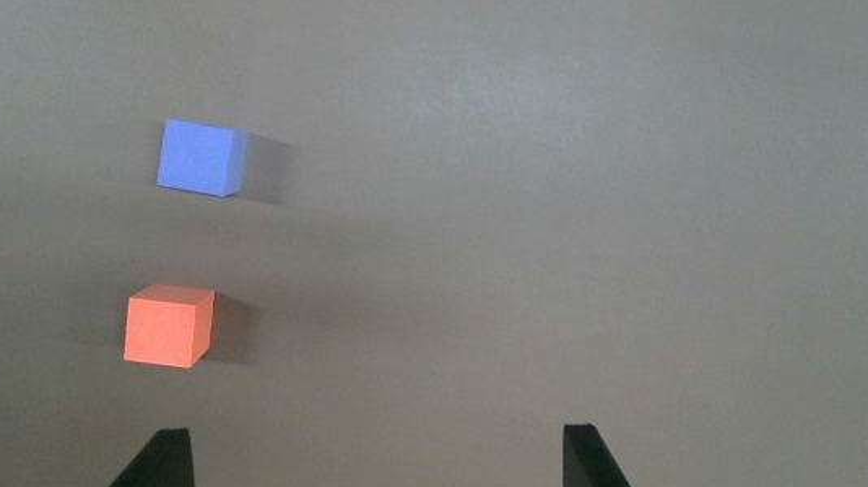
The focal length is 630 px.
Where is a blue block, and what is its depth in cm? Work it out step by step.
Position in the image: (205, 156)
Endpoints: (160, 151), (242, 165)
Size in the image = √((242 - 160)² + (165 - 151)²) = 83 px
Physical size ≈ 7.2 cm
Distance from the camera = focal length · physical size / size in the image = 630 · 7.2 / 83 = 54.7 cm
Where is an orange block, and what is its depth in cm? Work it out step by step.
Position in the image: (168, 318)
Endpoints: (128, 320), (210, 330)
Size in the image = √((210 - 128)² + (330 - 320)²) = 83 px
Physical size ≈ 7.5 cm
Distance from the camera = focal length · physical size / size in the image = 630 · 7.5 / 83 = 56.9 cm
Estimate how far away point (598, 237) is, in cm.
63.5
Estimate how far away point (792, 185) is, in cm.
63.3
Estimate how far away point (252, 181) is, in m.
0.622
